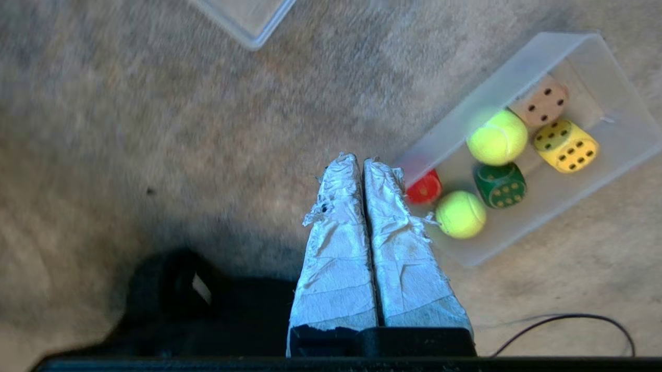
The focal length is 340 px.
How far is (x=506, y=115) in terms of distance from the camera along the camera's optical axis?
1.212 feet

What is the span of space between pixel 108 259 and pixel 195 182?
0.768ft

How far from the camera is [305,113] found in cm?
41.6

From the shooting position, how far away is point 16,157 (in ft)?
1.477

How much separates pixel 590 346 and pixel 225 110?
0.888 m

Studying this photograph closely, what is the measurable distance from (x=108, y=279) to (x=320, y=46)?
0.534m

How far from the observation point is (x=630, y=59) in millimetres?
373

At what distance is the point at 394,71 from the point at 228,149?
0.760 feet

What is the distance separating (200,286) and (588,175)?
0.543 m

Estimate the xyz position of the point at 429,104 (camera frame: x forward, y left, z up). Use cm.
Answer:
(40.8, -11.9, 9.9)

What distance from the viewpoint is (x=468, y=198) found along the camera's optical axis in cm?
43.9

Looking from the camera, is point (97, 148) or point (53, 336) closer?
point (97, 148)

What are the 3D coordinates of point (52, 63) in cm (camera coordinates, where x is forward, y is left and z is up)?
(38.3, 31.9, 14.1)

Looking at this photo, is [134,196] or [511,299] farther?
[511,299]

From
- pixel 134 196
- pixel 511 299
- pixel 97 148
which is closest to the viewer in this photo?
pixel 97 148

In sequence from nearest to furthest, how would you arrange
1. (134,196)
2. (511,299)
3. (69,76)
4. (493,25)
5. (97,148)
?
(493,25) < (69,76) < (97,148) < (134,196) < (511,299)

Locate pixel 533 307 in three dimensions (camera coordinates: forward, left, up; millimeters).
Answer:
(645, -393, -236)

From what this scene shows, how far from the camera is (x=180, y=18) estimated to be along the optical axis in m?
0.356

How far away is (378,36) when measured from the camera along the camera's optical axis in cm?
36.5

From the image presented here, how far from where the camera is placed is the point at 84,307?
0.624 metres

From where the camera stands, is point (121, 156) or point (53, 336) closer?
point (121, 156)

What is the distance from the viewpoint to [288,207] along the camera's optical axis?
0.498 meters

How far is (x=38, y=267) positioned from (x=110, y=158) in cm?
28.5
